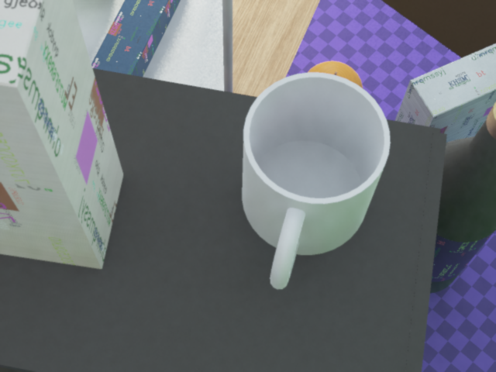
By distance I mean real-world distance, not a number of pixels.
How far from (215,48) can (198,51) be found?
0.059 ft

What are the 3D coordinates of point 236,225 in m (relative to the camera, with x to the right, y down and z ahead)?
(-0.007, 0.024, 0.530)

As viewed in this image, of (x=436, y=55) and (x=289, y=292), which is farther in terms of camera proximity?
(x=436, y=55)

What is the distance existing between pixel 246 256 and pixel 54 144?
18.1 cm

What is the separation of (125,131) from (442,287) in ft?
1.298

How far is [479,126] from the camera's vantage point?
2.575 ft

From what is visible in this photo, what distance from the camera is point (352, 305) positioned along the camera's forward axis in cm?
51.1

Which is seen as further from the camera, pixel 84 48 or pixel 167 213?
pixel 167 213

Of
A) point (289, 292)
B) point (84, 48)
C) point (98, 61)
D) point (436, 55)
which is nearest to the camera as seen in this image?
point (84, 48)

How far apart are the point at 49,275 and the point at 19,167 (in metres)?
0.145

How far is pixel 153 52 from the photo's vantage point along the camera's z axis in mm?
911

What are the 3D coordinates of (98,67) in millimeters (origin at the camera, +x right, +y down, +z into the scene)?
(-154, -122, 867)

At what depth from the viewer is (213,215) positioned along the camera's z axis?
0.532 meters

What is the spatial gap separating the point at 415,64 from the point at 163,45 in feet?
0.903

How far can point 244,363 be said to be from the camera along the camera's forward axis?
1.627 ft

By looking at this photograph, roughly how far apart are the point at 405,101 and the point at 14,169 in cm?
43.9

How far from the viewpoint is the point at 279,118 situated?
51.1 centimetres

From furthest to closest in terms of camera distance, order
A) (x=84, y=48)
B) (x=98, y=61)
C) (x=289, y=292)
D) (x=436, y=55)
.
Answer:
(x=436, y=55) > (x=98, y=61) > (x=289, y=292) > (x=84, y=48)

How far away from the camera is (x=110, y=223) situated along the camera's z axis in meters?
0.522

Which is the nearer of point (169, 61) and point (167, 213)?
point (167, 213)

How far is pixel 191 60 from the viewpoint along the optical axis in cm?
91.5

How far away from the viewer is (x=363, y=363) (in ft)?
1.630

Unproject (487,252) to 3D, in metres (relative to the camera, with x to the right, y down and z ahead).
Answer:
(0.239, 0.066, 0.843)
